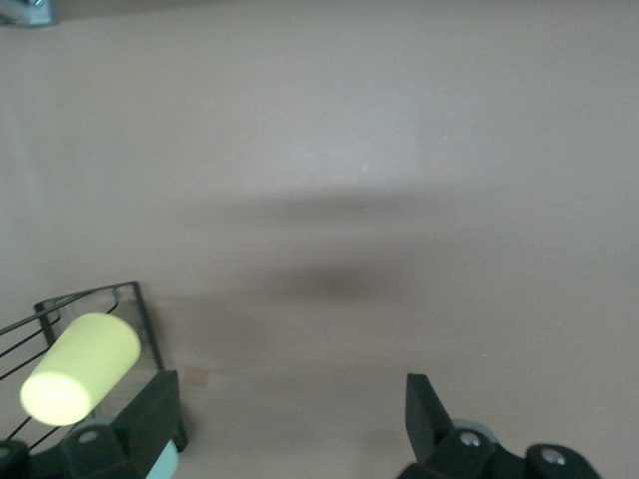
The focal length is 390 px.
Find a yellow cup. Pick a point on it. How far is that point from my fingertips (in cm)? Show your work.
Where the fingertips would meet: at (296, 381), depth ≈ 16.4 cm
Yellow cup: at (80, 367), depth ≈ 33.1 cm
Ahead = object depth - fingertip depth = 33.1 - 16.4 = 16.7 cm
Right of the fingertips ≈ -19.8 cm
Down from the fingertips ≈ 5.0 cm
Distance = √(ahead² + right² + down²) = √(16.7² + (-19.8)² + 5.0²) = 26.4 cm
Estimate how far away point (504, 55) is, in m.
0.399
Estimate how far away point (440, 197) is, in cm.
42.7
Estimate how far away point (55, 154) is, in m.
0.444
